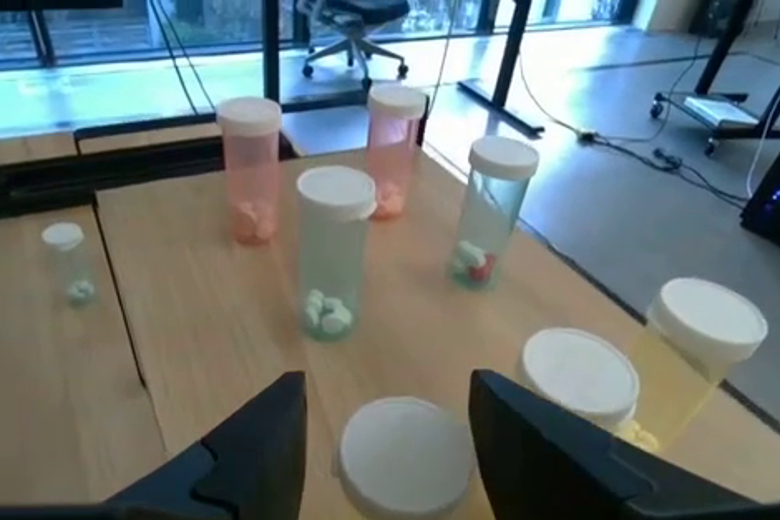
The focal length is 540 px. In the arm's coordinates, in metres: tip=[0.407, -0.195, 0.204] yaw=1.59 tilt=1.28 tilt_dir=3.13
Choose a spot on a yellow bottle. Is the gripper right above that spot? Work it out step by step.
Yellow bottle: pixel (404, 482)
Where the gripper would land: (395, 400)
Offset right in the image ≈ 0.001 m
Offset up in the image ≈ -0.019 m
Image right, in the arm's axes = (cos(yaw), sin(yaw)) = (cos(1.59), sin(1.59)) = (-0.019, 1.000)
Image up, in the arm's axes = (-sin(yaw), cos(yaw)) = (-1.000, -0.019)
Move = offset right × image right + offset up × image up = 0.001 × (-0.019, 1.000) + (-0.019) × (-1.000, -0.019) = (0.019, 0.001) m
New position = tip + move = (0.407, -0.195) + (0.019, 0.001) = (0.426, -0.194) m
Distance to move = √(0.019² + 0.001²) = 0.019 m
Lined up (within 0.02 m)? 0.019 < 0.02, so yes
